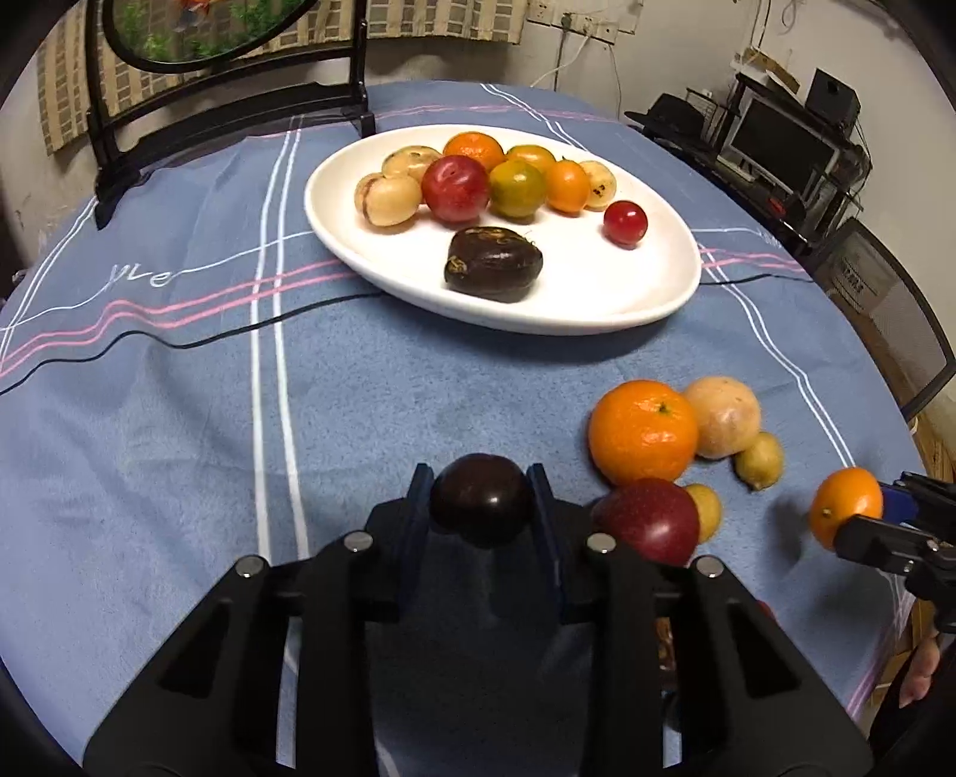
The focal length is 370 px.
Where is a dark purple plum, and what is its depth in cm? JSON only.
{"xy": [481, 508], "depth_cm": 10.1}
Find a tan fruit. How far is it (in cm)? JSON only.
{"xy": [723, 416], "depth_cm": 12.8}
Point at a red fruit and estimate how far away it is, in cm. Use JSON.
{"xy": [649, 520], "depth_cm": 9.3}
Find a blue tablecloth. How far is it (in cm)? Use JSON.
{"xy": [389, 389], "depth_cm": 14.9}
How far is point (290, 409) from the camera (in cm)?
13.9
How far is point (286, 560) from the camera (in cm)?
9.6
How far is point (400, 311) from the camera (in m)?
0.17
